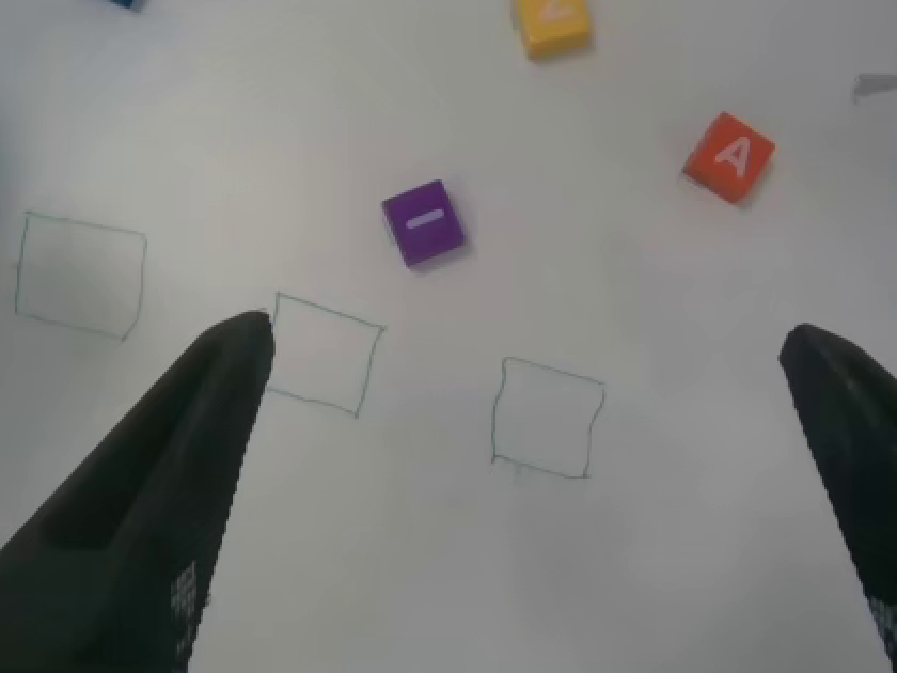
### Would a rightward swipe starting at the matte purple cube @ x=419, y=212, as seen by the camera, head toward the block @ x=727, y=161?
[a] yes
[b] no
a

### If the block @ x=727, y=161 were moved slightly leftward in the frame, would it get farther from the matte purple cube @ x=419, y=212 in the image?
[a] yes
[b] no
b

